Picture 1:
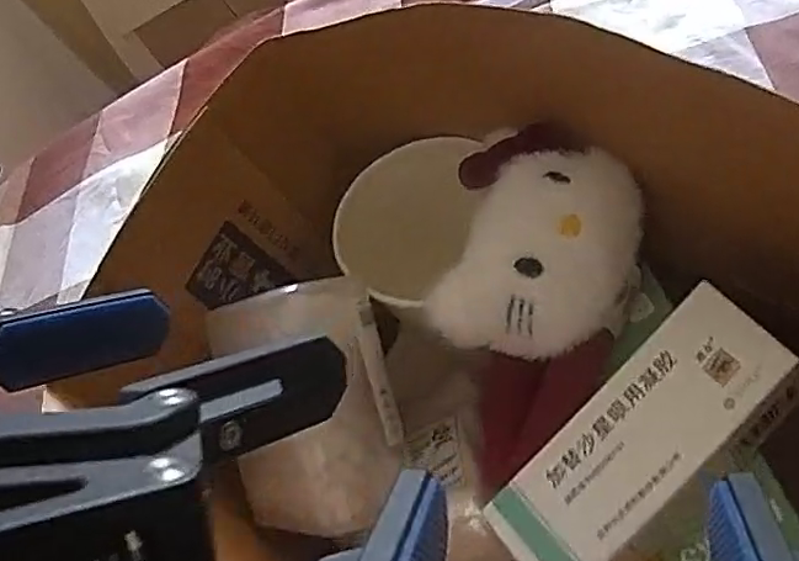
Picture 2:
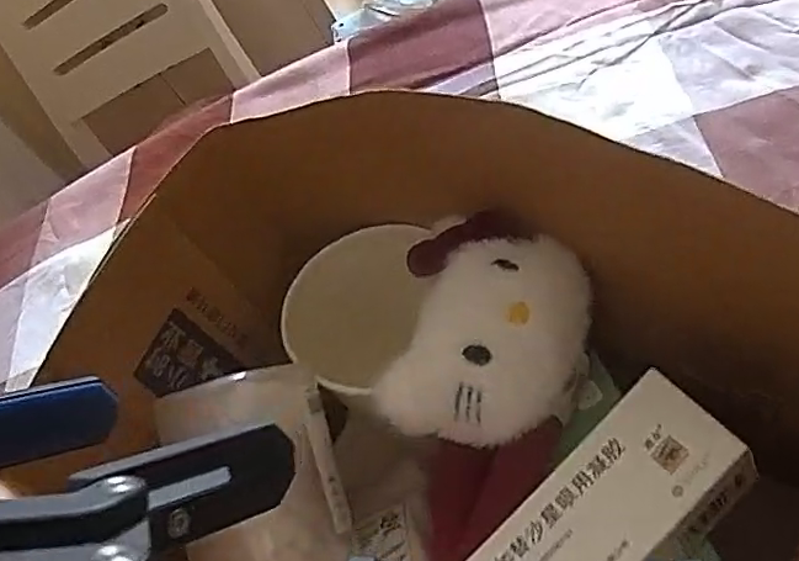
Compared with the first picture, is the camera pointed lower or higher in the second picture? Higher
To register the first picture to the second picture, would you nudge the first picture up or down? Down
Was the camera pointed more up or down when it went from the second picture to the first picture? Down
